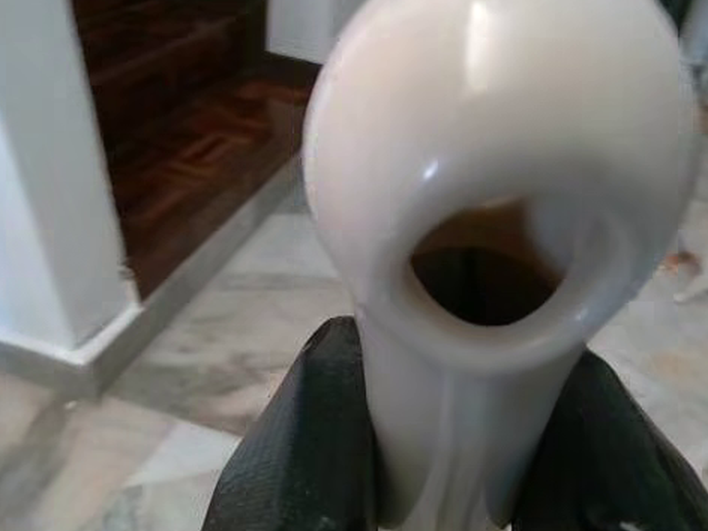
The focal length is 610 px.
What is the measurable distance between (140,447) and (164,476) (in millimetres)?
67

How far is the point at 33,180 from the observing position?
0.825 meters

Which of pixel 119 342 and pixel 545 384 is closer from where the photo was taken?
pixel 545 384

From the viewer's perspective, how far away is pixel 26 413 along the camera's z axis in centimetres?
99.4

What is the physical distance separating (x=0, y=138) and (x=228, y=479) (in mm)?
845

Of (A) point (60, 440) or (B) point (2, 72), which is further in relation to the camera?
(A) point (60, 440)

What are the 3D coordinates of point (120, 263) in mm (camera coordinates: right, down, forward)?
(-374, -2, 1007)

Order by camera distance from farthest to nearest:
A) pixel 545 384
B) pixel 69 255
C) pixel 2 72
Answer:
pixel 69 255 > pixel 2 72 > pixel 545 384

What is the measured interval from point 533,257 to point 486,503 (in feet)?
0.102

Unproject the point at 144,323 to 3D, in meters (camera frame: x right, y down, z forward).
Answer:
(-0.365, 0.102, 1.087)

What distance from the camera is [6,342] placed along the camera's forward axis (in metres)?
1.002

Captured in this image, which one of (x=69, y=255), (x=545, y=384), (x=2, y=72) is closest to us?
(x=545, y=384)

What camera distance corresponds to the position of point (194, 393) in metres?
1.040

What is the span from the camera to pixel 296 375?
73mm

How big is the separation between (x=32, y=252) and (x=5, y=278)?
0.299 feet

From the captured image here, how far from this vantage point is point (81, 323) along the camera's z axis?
0.961 m

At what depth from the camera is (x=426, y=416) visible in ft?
0.197

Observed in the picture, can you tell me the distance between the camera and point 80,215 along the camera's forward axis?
2.962 ft

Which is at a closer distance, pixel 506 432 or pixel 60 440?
pixel 506 432

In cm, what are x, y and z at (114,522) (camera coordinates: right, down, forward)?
(-33.6, 36.3, 86.0)

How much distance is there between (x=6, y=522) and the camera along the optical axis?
85.8 centimetres

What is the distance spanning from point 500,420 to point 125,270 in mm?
1043

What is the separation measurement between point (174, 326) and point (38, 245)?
0.357 meters
